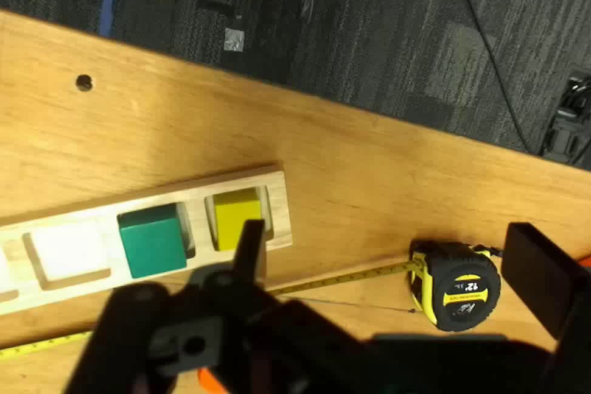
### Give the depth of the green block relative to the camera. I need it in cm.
around 25.6 cm

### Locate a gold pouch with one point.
No gold pouch in view, so I can't say.

